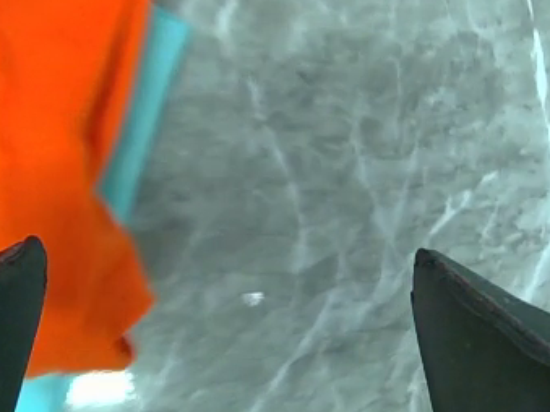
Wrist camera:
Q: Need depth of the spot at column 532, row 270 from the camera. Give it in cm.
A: 29.9 cm.
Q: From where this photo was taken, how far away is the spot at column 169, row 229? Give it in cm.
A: 26.7 cm.
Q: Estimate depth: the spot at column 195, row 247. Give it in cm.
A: 26.9 cm.
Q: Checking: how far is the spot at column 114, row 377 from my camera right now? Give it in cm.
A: 27.0 cm.
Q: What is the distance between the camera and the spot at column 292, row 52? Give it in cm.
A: 26.7 cm.
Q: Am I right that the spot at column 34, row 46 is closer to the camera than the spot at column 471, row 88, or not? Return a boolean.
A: True
